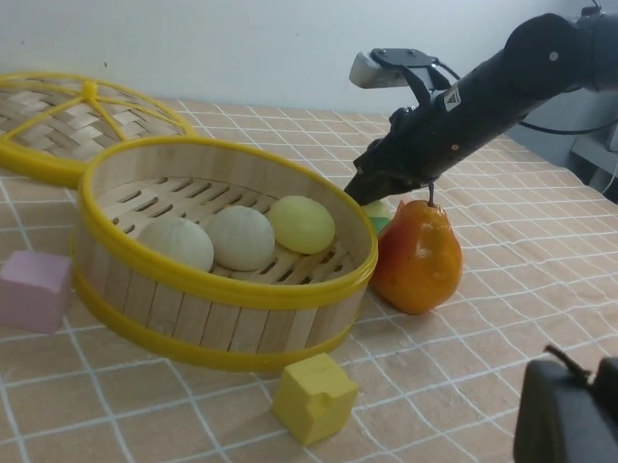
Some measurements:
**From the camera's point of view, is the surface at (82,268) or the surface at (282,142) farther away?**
The surface at (282,142)

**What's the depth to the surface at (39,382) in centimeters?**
Approx. 38.3 cm

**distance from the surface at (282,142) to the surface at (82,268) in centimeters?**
Approx. 39.7 cm

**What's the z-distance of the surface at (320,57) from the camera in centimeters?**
Approx. 90.0 cm

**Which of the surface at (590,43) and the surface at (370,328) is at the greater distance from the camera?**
The surface at (370,328)

